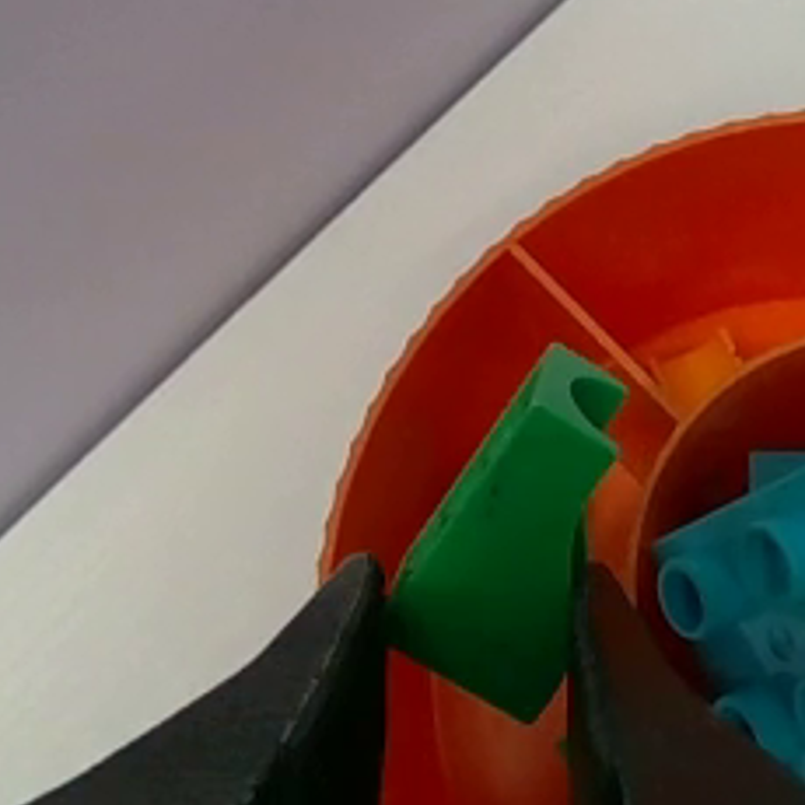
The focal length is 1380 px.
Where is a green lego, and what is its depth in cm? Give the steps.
Location: (481, 596)
Edges: (449, 677), (618, 382)
Span in the image = sqrt((618 - 449)^2 + (677 - 382)^2) = 340 px
Actual span ≈ 3.5 cm
Depth = focal length * actual span / span in the image = 1380 * 3.5 / 340 = 14.2 cm
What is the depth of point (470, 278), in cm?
19.8
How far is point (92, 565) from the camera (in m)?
0.287
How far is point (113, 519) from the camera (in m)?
0.289
